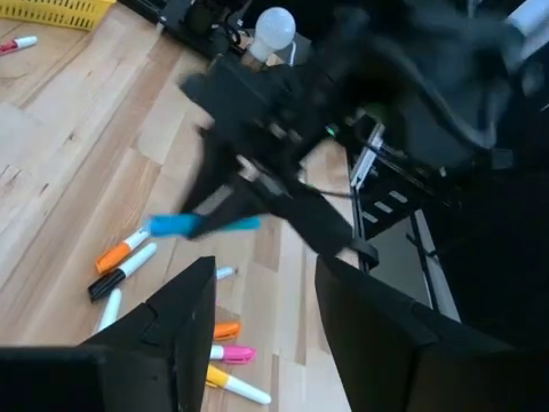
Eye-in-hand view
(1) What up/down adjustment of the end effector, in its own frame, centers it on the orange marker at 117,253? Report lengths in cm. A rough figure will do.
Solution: 10 down
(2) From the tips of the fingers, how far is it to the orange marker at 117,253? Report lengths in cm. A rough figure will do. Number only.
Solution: 26
